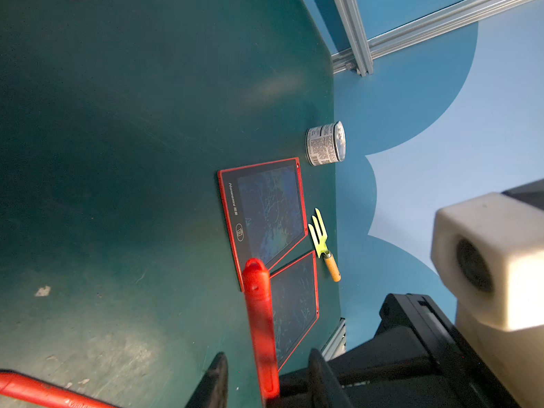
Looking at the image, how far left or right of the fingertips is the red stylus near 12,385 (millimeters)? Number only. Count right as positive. -135
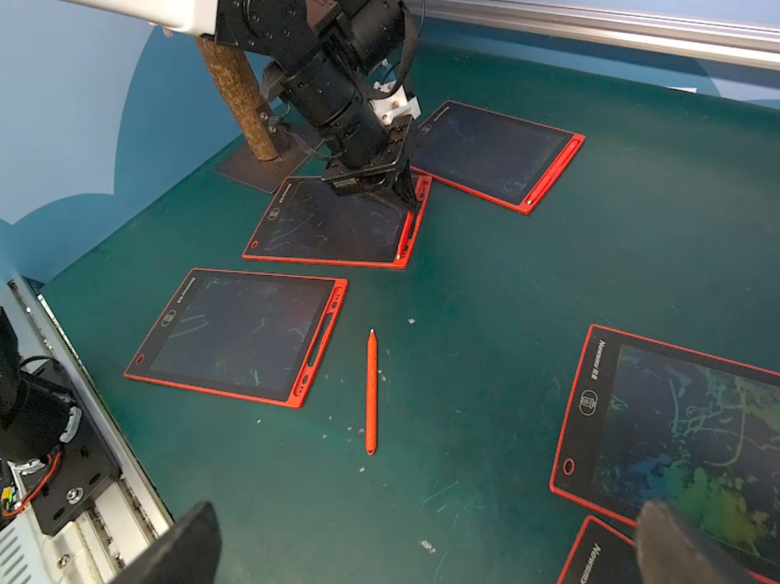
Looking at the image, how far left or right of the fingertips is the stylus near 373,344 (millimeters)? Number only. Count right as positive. -49
